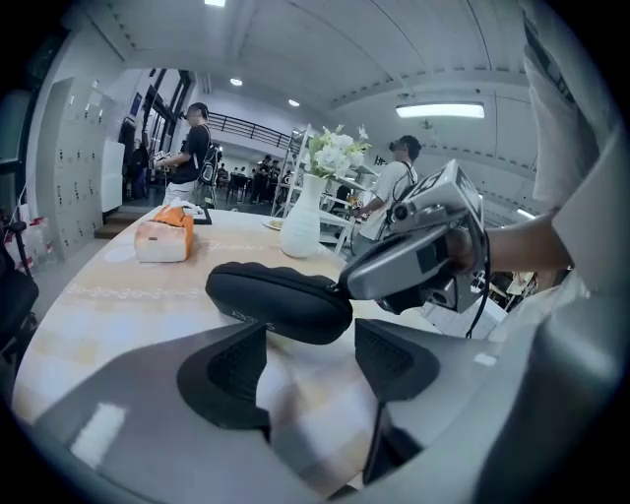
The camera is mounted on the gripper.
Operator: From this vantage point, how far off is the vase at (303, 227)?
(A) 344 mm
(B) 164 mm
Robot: A
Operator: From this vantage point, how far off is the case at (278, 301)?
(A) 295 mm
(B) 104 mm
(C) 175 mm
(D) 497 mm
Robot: B
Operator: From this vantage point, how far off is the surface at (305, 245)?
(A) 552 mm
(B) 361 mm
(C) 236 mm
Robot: B
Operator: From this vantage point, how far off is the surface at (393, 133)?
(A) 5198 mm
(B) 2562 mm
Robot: B
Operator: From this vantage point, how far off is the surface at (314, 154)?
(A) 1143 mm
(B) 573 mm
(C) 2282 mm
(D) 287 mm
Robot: D
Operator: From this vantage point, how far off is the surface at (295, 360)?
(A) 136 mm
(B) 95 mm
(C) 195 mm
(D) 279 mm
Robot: A
